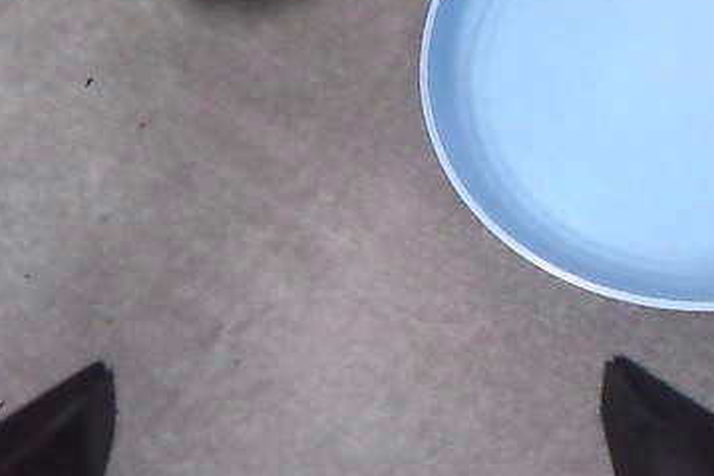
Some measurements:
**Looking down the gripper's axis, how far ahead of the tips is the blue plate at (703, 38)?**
Still 9.4 inches.

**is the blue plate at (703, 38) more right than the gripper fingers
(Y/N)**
Y

